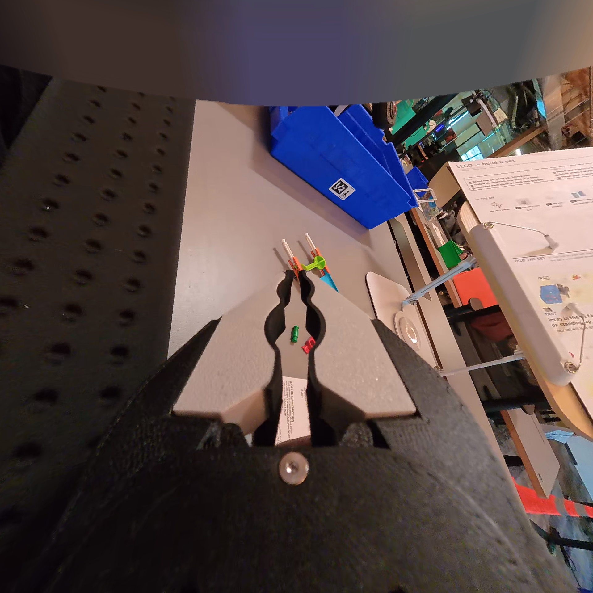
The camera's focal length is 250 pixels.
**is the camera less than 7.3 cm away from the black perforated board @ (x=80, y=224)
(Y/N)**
N

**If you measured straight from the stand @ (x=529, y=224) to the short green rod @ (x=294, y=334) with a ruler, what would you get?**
37.5 cm

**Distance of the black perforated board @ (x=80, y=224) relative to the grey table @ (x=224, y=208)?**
14.0 cm

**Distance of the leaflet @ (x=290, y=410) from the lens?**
20.3 cm

